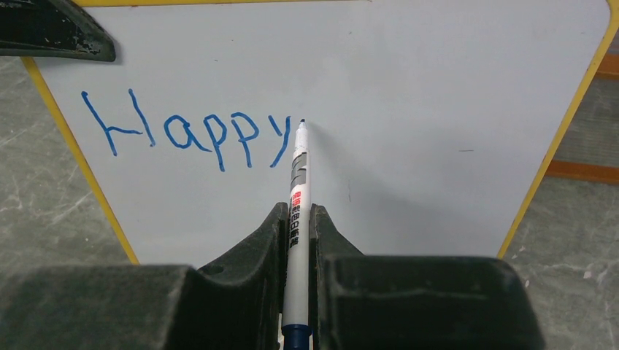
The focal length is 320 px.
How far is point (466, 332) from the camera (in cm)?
3.1
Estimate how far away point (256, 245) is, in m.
0.10
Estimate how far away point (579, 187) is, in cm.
40.1
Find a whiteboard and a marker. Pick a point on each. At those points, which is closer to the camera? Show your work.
Whiteboard: pixel (428, 85), depth ~ 20.5 cm
Marker: pixel (295, 315), depth ~ 9.7 cm
Depths: 9.7 < 20.5
Closer: marker
